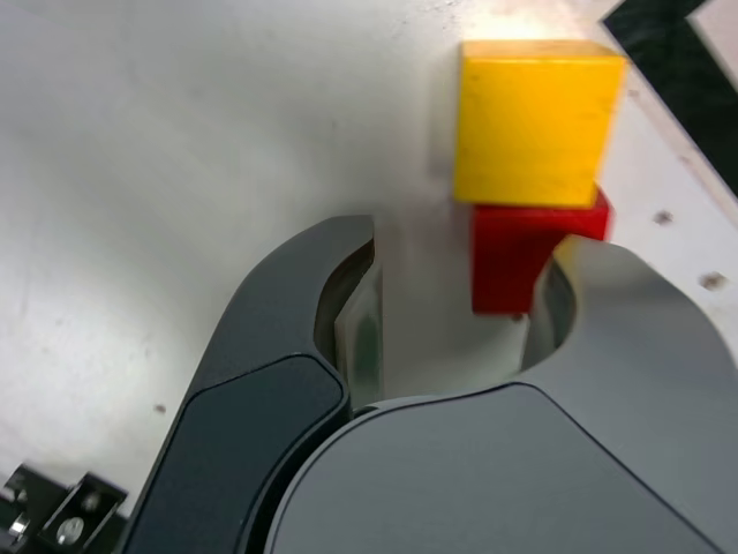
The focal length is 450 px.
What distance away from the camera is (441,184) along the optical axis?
0.582ft

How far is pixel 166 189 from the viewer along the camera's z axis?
195mm

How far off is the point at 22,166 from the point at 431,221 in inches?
7.20

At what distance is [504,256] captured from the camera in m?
0.143

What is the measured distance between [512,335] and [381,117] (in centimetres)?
11.5

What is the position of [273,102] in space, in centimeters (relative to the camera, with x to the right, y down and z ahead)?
(-3.5, -6.6, 16.9)

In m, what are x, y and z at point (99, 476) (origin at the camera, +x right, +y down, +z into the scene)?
(-0.199, 0.149, 0.334)

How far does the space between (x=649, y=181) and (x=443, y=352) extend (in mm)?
114

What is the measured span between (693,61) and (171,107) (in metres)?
0.184

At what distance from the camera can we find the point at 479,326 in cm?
21.1

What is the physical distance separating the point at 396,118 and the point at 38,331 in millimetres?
237

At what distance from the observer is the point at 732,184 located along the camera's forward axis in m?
0.163

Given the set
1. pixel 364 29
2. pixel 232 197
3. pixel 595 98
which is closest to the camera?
pixel 595 98

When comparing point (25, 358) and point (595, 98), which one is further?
point (25, 358)

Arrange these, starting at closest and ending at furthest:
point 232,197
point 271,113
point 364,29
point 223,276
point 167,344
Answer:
1. point 364,29
2. point 271,113
3. point 232,197
4. point 223,276
5. point 167,344

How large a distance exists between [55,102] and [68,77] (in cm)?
1.3

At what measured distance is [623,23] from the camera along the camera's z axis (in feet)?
0.460

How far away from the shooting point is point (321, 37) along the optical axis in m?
0.155

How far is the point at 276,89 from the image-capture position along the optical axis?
167 millimetres

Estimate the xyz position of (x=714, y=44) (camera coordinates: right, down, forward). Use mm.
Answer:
(110, -73, 140)

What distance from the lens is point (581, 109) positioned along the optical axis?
4.75 inches

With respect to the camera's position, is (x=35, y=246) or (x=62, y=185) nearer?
(x=62, y=185)
